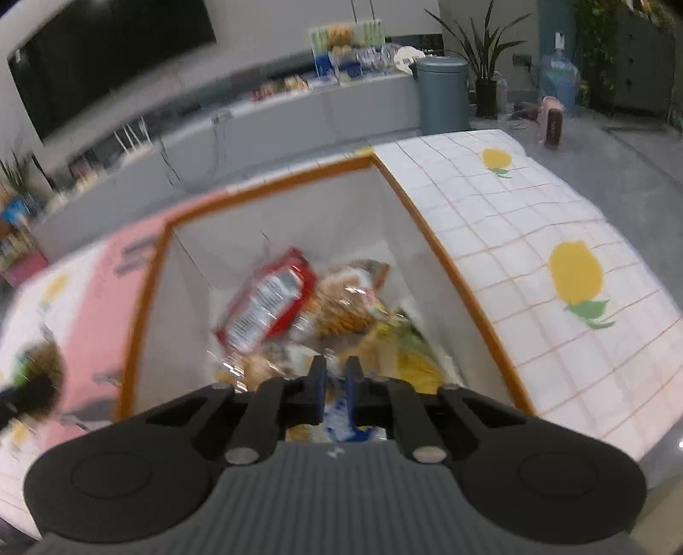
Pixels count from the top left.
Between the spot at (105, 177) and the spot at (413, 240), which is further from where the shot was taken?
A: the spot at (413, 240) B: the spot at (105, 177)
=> B: the spot at (105, 177)
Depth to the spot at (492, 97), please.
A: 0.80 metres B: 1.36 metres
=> B: 1.36 metres
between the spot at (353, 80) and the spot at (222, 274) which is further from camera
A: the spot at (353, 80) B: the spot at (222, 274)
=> A: the spot at (353, 80)
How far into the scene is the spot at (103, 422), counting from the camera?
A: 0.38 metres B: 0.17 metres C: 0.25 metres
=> C: 0.25 metres
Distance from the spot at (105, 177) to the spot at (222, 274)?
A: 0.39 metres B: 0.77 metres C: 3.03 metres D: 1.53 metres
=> D: 1.53 metres
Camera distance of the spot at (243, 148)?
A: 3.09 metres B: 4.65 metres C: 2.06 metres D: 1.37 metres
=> D: 1.37 metres
